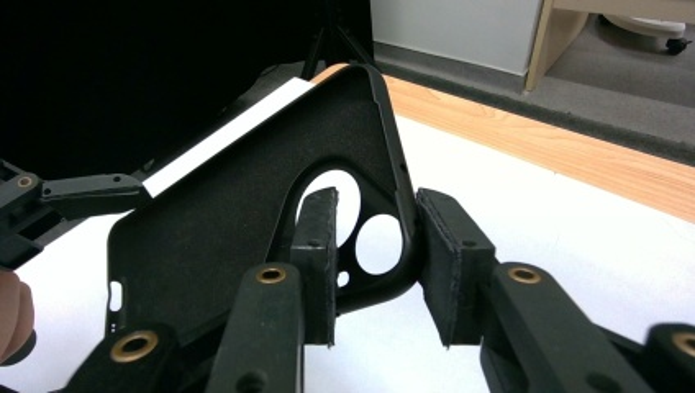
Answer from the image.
| closest to lens, the surface at [287, 56] or the surface at [156, 22] | The surface at [156, 22] |
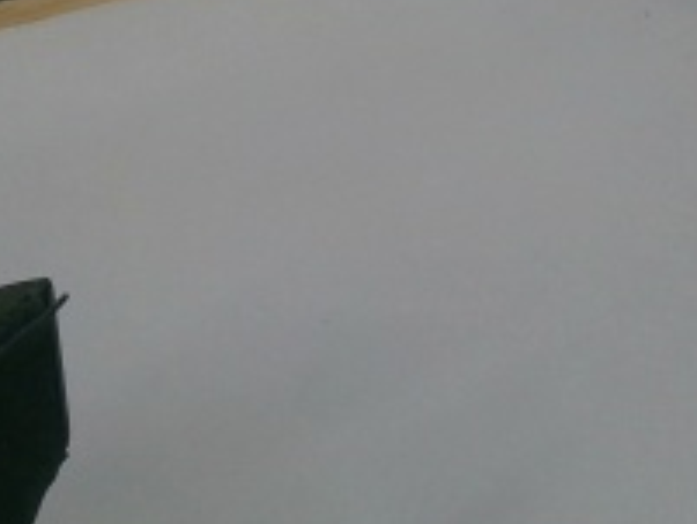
| closest to lens, the surface at [223, 508] or the surface at [417, 386] | The surface at [223, 508] |
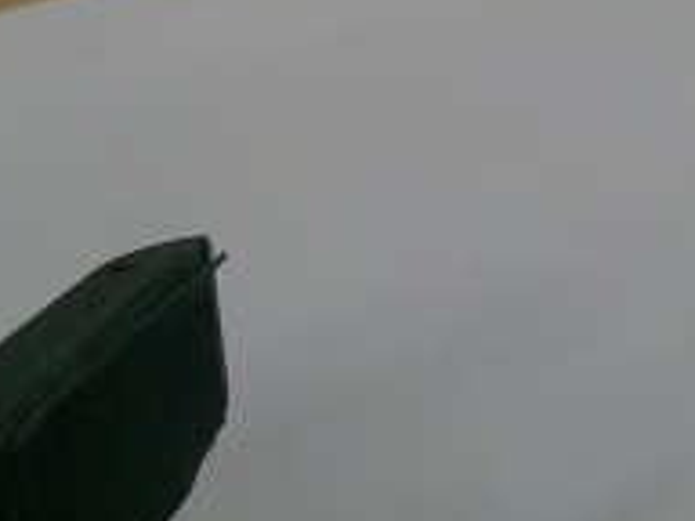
| closest to lens, the surface at [523, 421] or the surface at [211, 407] | The surface at [211, 407] |
